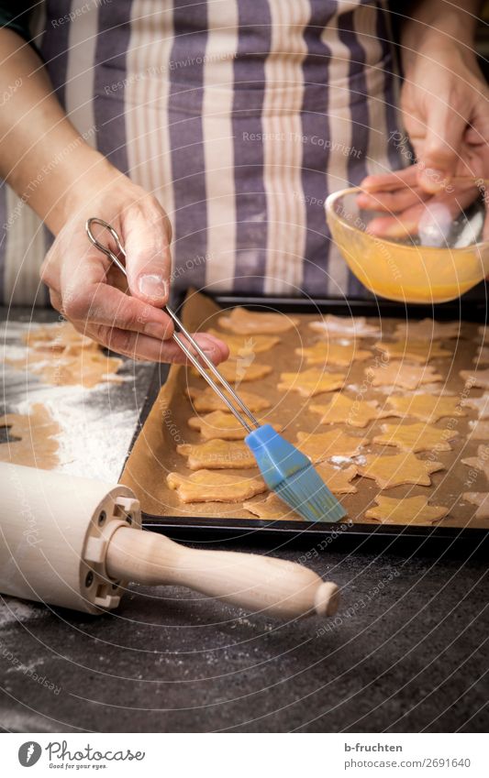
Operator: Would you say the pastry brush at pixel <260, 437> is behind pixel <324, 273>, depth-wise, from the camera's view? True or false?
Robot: false
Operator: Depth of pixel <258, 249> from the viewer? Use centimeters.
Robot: Close to 95.1 cm.
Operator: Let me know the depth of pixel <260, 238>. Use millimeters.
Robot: About 942 mm from the camera.
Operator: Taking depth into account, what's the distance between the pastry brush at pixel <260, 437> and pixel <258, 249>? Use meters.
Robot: That's roughly 0.318 m.
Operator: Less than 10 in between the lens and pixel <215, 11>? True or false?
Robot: false
